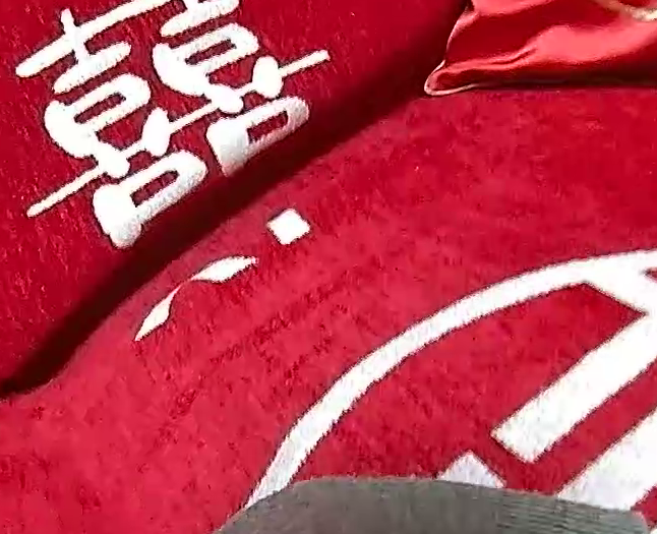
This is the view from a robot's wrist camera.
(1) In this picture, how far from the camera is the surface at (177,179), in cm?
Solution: 34.2 cm
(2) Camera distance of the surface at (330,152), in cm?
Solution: 38.7 cm
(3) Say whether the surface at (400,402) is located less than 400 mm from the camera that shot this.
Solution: Yes
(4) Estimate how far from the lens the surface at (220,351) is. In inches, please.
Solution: 10.1 in
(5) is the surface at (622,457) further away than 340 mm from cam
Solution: No
